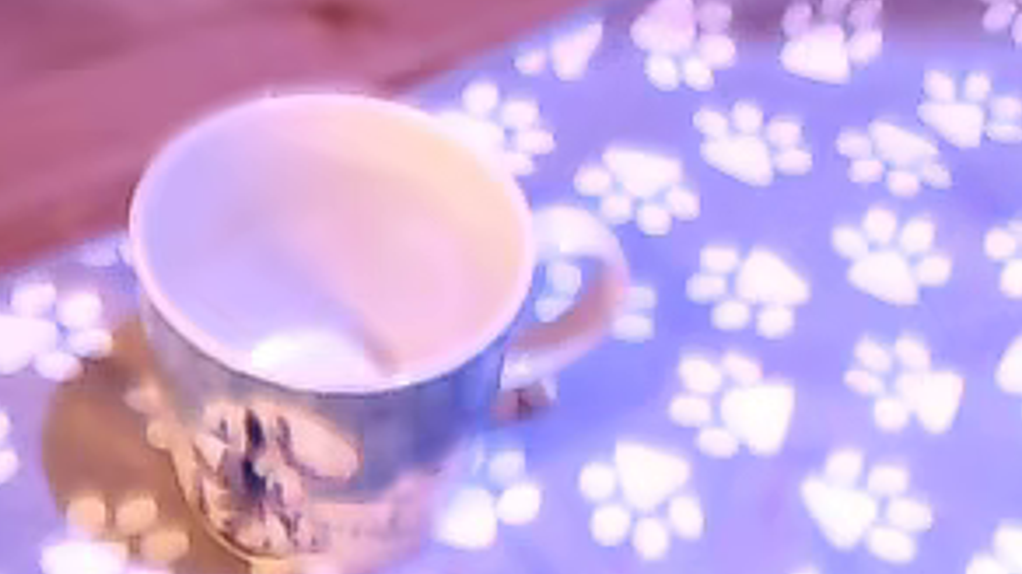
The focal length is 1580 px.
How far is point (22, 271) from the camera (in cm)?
40.6
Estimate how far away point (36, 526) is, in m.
0.363
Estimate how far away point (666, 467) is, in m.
0.389
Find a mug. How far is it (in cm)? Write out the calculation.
Position in the image: (337, 253)
Endpoints: (178, 477), (467, 144)
Span in the image = √((467 − 178)² + (477 − 144)²) = 441 px
Real span ≈ 9.7 cm
Distance from the camera = focal length × real span ÷ span in the image = 1580 × 9.7 ÷ 441 = 34.8 cm
